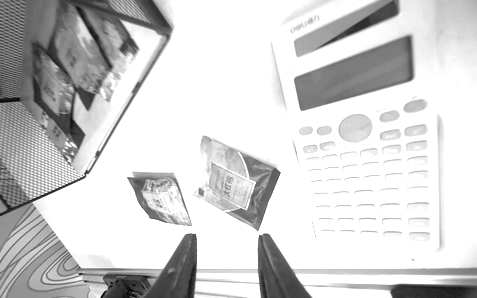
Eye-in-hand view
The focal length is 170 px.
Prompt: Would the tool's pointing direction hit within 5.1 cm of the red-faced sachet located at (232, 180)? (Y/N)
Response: Y

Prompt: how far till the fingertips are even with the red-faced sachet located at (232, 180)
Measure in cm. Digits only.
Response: 8.4

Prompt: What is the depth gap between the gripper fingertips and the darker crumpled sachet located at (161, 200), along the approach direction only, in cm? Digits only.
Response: 11.8

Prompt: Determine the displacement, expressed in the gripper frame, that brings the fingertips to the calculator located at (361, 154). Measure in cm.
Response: 9.4 right; 3.0 up; 4.5 forward

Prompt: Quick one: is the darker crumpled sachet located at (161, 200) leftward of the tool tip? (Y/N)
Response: Y

